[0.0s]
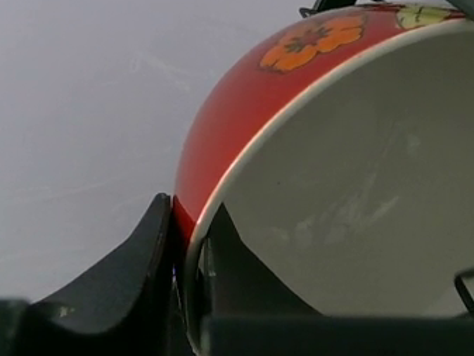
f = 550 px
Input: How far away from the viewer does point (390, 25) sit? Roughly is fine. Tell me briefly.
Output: 12 cm from the camera.
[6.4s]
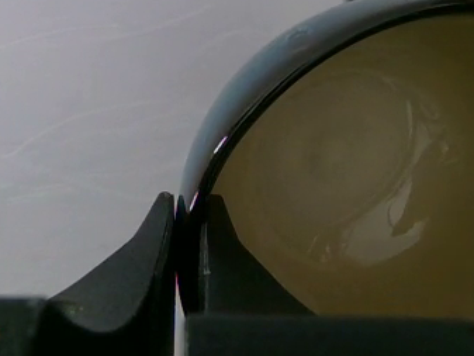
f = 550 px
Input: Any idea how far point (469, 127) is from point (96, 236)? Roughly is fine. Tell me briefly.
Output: roughly 19 cm
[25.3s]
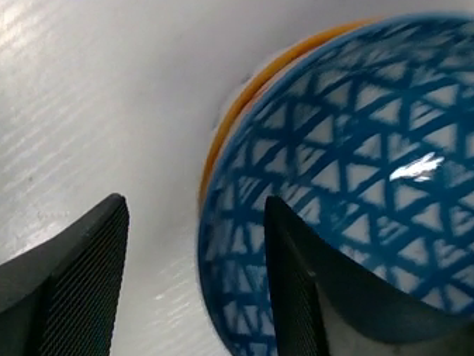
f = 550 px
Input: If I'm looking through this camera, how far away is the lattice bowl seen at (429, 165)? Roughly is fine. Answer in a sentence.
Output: The lattice bowl seen at (429, 165) sits about 19 cm away.
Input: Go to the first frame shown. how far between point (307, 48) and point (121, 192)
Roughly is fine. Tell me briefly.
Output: About 26 cm apart.
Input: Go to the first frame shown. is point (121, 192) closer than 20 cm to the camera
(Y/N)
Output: N
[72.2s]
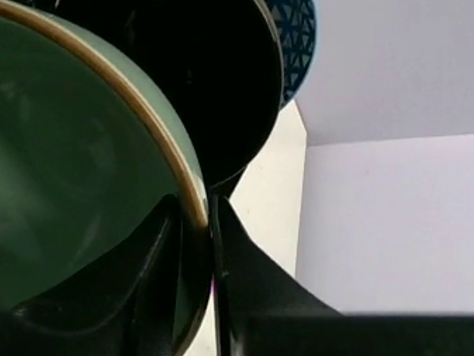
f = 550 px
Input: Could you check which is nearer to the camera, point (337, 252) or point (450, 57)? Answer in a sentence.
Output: It looks like point (450, 57) is nearer.
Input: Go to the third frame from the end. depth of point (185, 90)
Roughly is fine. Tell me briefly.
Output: Looks like 29 cm.
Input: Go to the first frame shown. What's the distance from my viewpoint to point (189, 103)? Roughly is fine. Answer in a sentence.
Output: I'd say 37 cm.
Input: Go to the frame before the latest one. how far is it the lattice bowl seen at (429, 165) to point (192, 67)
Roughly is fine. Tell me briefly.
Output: Roughly 9 cm in a straight line.
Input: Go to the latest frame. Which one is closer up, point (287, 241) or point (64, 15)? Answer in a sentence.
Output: Point (64, 15) is in front.
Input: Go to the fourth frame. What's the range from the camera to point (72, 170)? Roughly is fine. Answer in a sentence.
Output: It's 17 cm away.
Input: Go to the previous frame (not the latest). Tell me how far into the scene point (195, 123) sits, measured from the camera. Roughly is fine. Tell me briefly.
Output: Approximately 21 cm.
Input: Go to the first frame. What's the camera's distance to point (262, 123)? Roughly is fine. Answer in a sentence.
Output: I'd estimate 11 cm.
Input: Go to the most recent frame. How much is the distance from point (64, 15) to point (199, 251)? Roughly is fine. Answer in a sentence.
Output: The distance is about 14 cm.
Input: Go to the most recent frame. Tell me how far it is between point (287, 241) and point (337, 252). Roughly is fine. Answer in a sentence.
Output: It comes to 12 cm.
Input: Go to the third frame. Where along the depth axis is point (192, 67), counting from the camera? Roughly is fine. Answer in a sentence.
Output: The depth is 20 cm.
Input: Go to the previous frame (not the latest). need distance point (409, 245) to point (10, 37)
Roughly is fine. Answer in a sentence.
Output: The distance is about 16 cm.
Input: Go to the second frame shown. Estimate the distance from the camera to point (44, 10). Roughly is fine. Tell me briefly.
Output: Estimated at 26 cm.
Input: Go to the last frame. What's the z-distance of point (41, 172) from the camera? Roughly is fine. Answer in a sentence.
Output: I'd estimate 18 cm.
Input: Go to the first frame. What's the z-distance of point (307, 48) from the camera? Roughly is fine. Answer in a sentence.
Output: Point (307, 48) sits about 12 cm away.
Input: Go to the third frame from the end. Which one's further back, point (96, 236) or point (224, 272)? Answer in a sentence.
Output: I'd go with point (96, 236).
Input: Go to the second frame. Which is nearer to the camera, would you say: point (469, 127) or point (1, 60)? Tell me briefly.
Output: Looks like point (469, 127).
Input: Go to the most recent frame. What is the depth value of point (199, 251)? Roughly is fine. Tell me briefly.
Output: Estimated at 14 cm.
